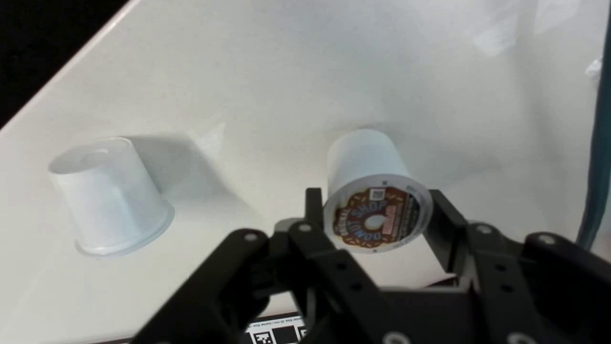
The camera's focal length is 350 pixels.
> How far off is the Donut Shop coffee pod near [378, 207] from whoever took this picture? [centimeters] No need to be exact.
15
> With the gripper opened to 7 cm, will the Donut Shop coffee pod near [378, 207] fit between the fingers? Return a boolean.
True
